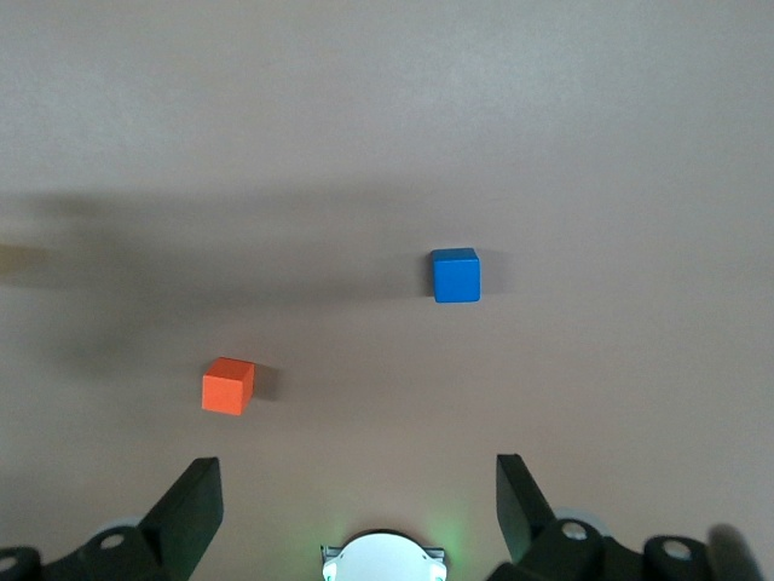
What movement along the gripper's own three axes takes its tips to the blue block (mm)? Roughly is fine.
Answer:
right by 85; up by 48; forward by 350
